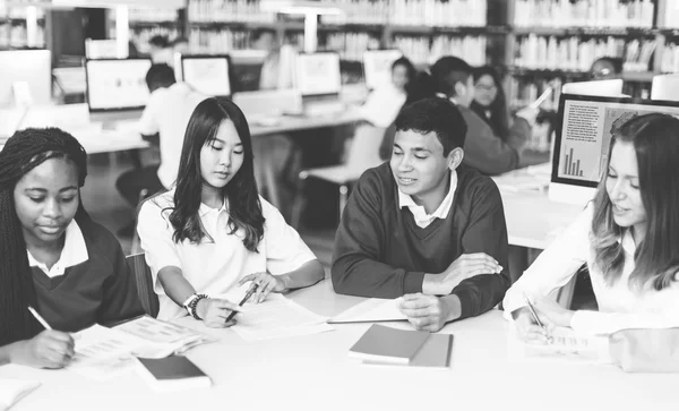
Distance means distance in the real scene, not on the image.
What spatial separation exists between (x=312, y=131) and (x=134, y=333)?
15.2 feet

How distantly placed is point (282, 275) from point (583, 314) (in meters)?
0.73

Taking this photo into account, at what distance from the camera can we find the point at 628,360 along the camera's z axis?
4.99 ft

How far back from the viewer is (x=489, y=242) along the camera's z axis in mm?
2049

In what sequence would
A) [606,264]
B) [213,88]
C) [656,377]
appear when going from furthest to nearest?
[213,88] > [606,264] > [656,377]

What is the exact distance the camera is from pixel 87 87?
476 cm

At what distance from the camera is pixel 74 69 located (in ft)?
23.9

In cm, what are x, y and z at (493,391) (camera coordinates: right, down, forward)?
(27, 32, 143)

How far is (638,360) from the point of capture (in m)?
1.52

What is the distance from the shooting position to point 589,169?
2875 millimetres

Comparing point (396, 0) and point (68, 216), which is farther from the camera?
point (396, 0)

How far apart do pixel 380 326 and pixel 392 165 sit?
526 millimetres

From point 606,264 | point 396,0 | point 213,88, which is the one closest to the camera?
point 606,264

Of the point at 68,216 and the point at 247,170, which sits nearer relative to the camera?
the point at 68,216

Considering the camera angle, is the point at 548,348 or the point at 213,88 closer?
the point at 548,348

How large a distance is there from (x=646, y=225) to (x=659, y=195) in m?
0.07

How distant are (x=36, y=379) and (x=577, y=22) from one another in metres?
6.02

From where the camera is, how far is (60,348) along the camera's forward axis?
1443 millimetres

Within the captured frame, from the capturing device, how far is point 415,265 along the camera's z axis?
6.96ft

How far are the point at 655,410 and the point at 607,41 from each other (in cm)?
570

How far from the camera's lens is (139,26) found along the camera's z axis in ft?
32.8

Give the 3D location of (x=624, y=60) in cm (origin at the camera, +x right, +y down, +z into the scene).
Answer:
(224, -114, 642)

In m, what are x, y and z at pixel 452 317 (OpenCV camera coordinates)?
(0.25, 0.25, 1.79)
